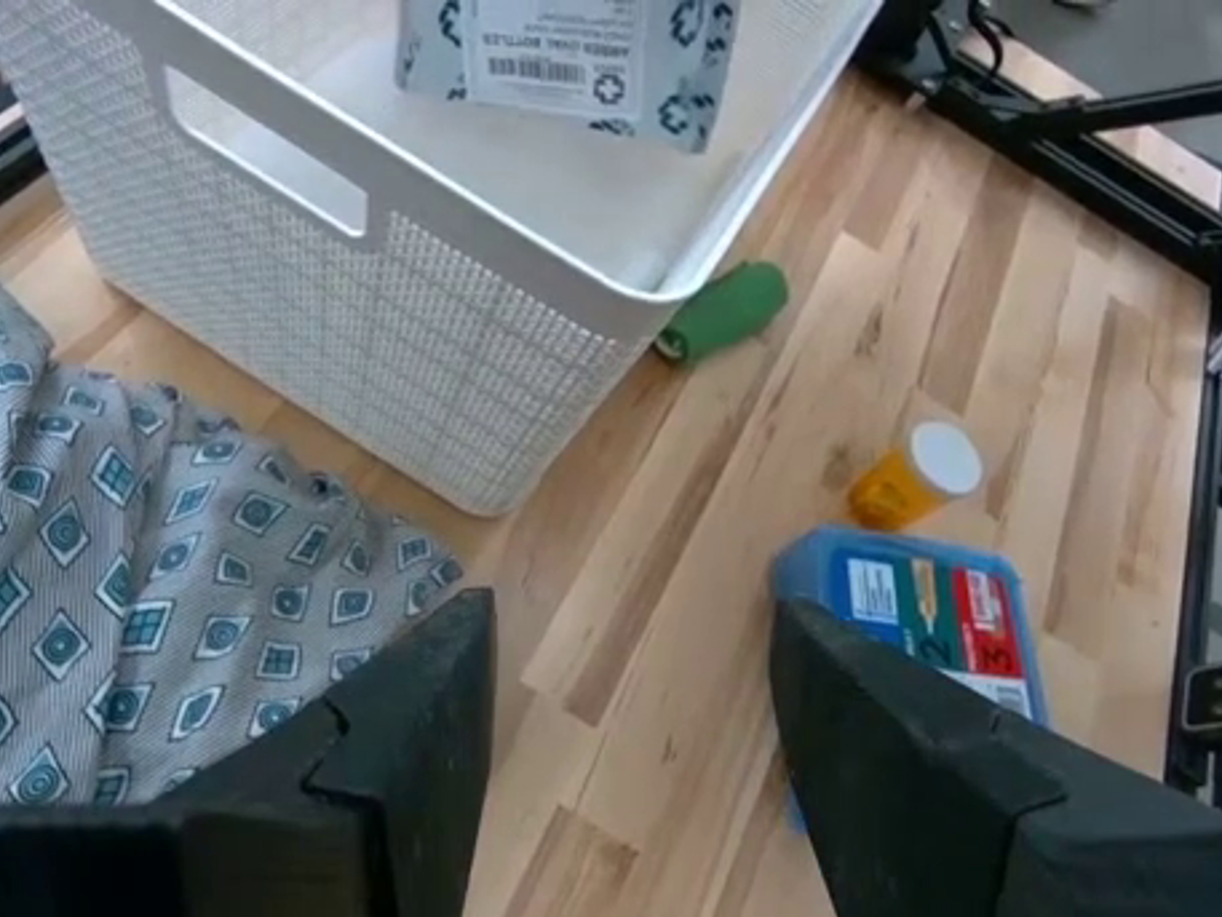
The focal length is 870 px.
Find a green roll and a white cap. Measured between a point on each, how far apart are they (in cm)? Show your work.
Green roll: pixel (736, 303), depth ≈ 53.9 cm
White cap: pixel (939, 445), depth ≈ 47.8 cm
Gap in the image plane ≈ 13.6 cm
Depth gap = 53.9 - 47.8 = 6.1 cm
Distance = √(gap in the image plane² + depth gap²) = √(13.6² + 6.1²) = 14.9 cm
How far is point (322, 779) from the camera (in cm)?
6.1
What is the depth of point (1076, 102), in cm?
70.4
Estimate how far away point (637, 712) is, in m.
0.432
